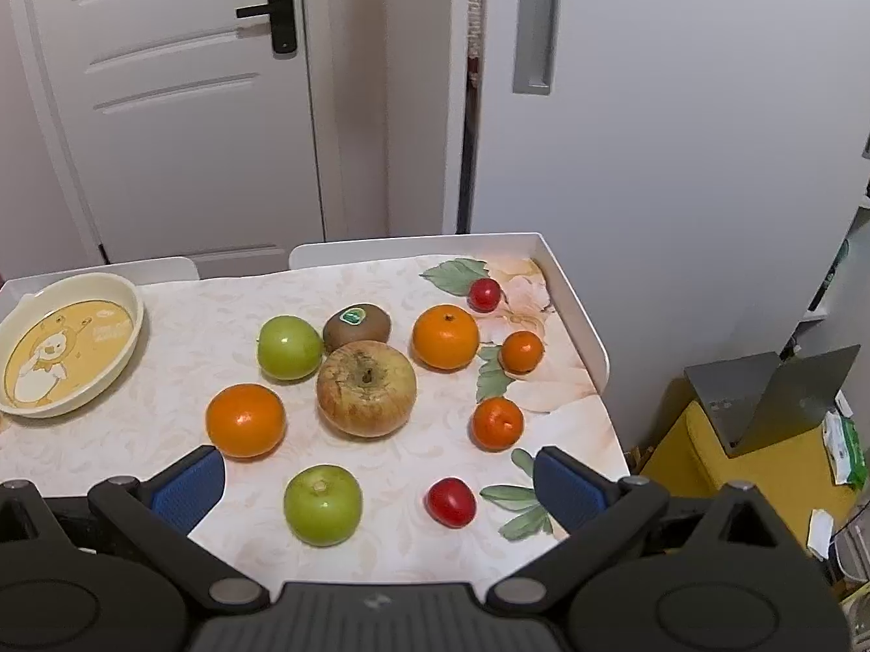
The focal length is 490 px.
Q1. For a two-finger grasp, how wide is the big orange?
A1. The big orange measures 6.2 centimetres across.

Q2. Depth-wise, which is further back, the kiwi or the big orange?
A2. Measured from the camera, the farther of the kiwi and the big orange is the kiwi.

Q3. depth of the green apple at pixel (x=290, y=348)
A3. Relative to the camera, the green apple at pixel (x=290, y=348) sits at a depth of 39.0 centimetres.

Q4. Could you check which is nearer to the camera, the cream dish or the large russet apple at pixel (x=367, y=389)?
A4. Looking at the cream dish and the large russet apple at pixel (x=367, y=389), the camera sits closer to the large russet apple.

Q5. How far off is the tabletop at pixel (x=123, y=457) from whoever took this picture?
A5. The camera depth at the tabletop is 35.7 centimetres.

